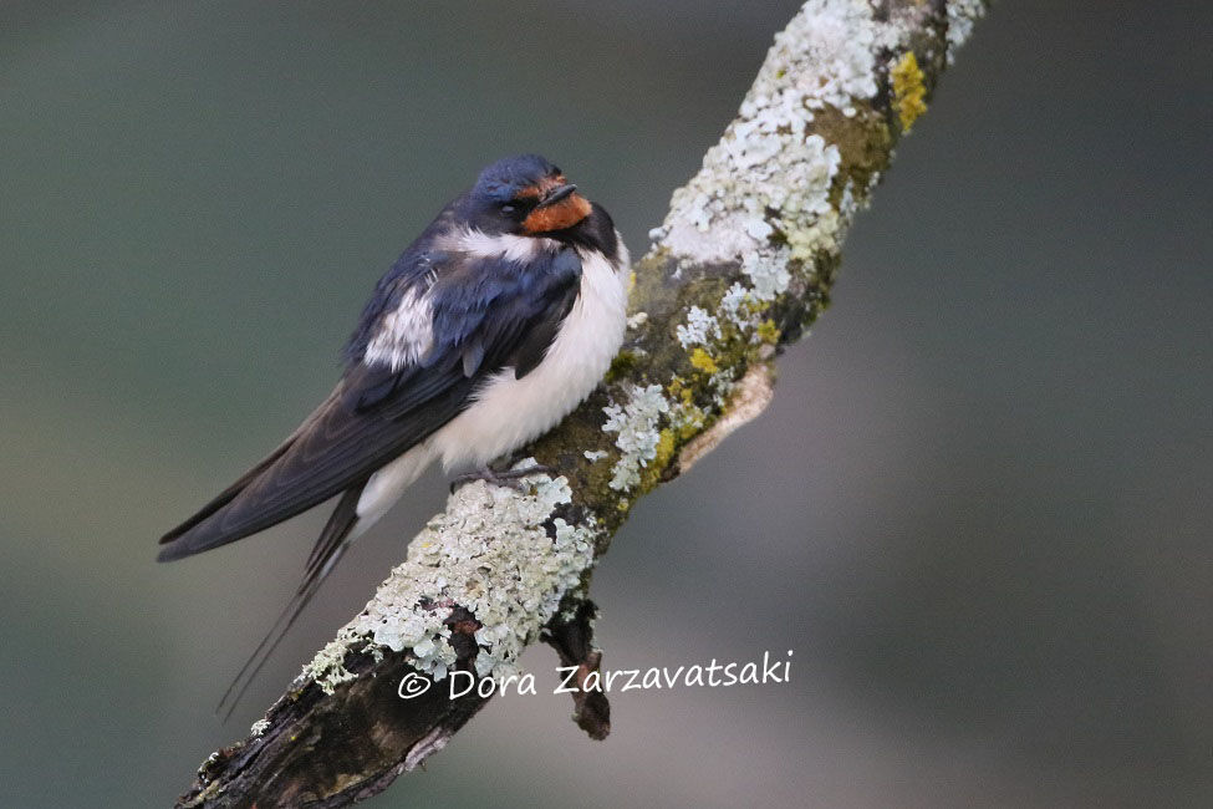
In the comparison between the spot at pixel (755, 274) and the spot at pixel (372, 680), the closer to the camera is the spot at pixel (372, 680).
The camera sees the bird @ (441, 369) at a depth of 44.6 cm.
By my estimate, the spot at pixel (572, 486) is 43.5 cm from the camera.
The estimated depth of the spot at pixel (543, 439) from the camera is 44.8 cm.
